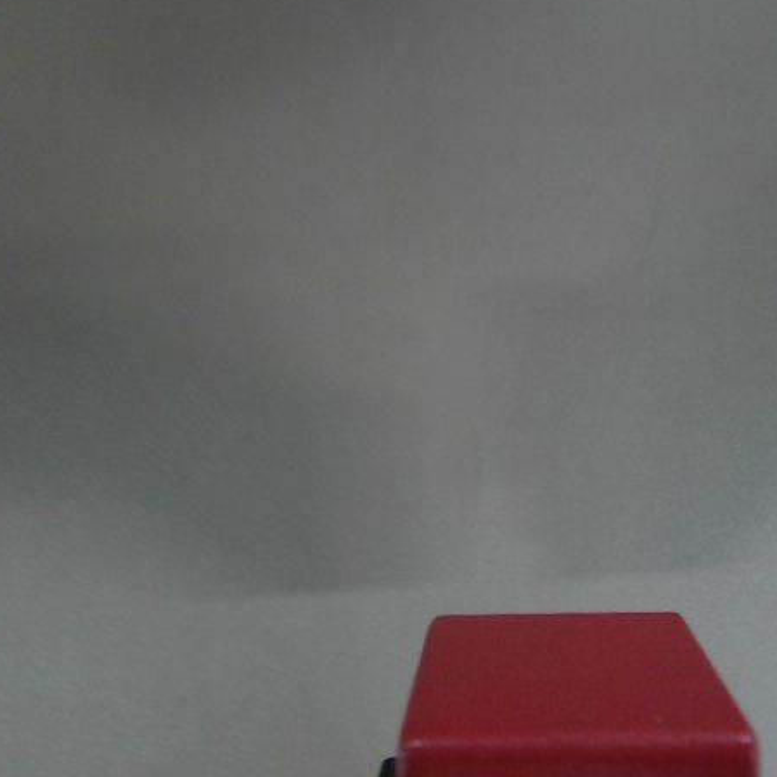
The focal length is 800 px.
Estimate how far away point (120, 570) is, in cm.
22.5
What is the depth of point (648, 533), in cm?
24.1
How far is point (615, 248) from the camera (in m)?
0.238
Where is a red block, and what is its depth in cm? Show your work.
Position in the image: (611, 694)
Edges: (412, 694), (729, 694)
Size in the image = 729 - 412 = 317 px
Actual size ≈ 4.6 cm
Depth = focal length * actual size / size in the image = 800 * 4.6 / 317 = 11.6 cm
